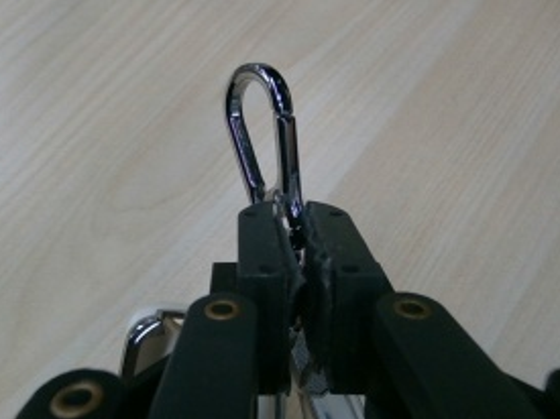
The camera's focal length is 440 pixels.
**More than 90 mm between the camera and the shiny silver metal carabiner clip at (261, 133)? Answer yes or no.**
Yes

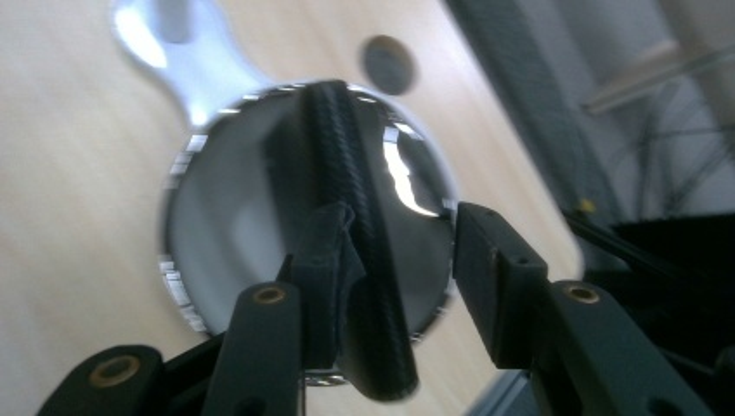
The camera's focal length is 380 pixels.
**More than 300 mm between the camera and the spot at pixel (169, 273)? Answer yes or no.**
No

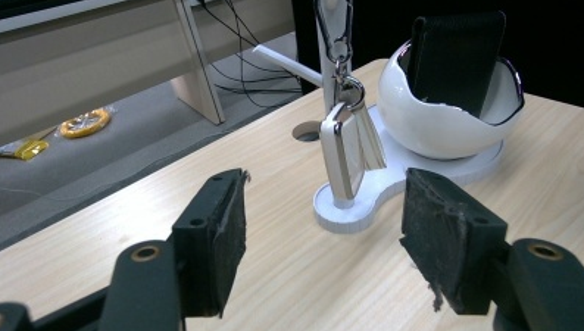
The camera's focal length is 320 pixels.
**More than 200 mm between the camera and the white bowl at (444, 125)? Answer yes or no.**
Yes

